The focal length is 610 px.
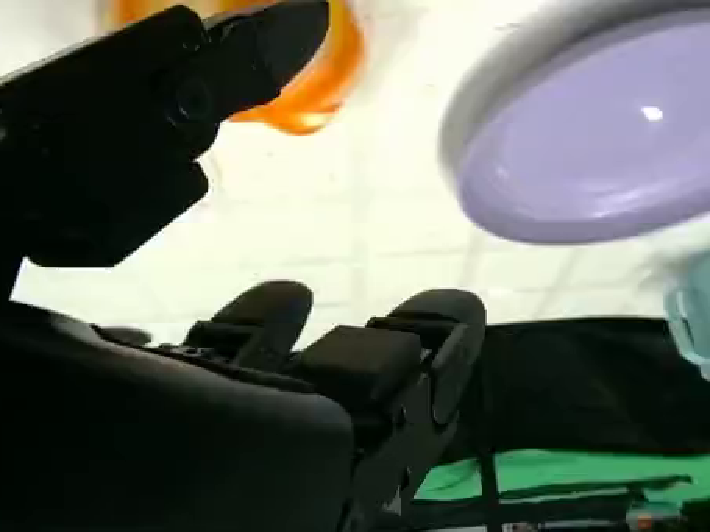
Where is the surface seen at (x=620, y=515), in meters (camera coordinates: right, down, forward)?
(0.631, 0.595, 1.423)

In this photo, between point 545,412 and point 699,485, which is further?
point 699,485

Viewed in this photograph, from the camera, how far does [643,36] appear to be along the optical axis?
0.25 meters

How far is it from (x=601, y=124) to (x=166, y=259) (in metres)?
0.30

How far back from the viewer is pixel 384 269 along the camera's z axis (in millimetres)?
480

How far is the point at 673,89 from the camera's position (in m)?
0.31

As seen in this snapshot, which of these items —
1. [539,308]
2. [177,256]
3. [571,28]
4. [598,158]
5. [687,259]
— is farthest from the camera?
[539,308]

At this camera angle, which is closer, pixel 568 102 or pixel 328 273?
pixel 568 102

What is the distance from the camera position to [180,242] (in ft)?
1.37

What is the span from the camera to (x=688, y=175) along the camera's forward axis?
1.243 ft

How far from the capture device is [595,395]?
91.8 cm

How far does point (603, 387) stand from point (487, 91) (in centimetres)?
74.3

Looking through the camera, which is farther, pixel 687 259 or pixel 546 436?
pixel 546 436

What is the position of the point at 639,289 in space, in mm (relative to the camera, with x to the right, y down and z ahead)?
(263, 22, 560)

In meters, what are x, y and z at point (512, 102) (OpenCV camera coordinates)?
(0.070, -0.073, 0.273)

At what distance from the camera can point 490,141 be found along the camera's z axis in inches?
12.74

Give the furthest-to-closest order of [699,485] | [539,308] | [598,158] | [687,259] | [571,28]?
[699,485]
[539,308]
[687,259]
[598,158]
[571,28]

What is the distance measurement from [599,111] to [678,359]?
76.3cm

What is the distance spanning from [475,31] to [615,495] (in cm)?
124.1

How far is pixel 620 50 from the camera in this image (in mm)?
260

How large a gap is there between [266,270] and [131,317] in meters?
0.15

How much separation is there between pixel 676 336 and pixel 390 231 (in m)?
0.27

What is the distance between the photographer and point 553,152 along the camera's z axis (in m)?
0.35
